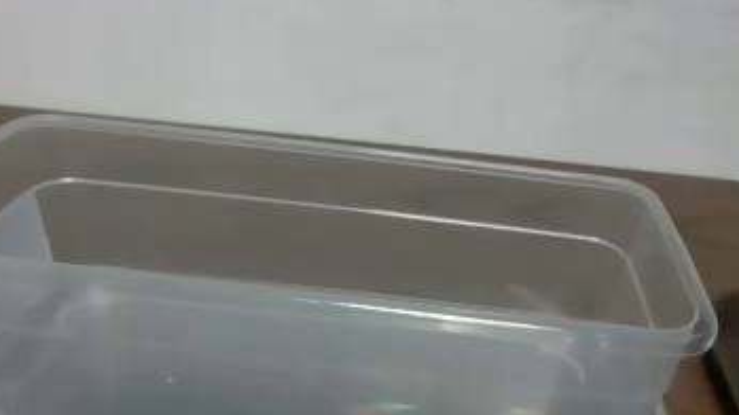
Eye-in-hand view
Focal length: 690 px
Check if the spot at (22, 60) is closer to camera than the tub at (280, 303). no
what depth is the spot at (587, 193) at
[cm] About 32.4 cm.
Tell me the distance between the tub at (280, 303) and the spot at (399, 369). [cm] Best guess: 5.1 cm.
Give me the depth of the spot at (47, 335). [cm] I'd say 27.5 cm.
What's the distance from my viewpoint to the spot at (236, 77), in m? Depth: 0.612 m.
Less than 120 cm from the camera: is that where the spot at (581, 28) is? yes
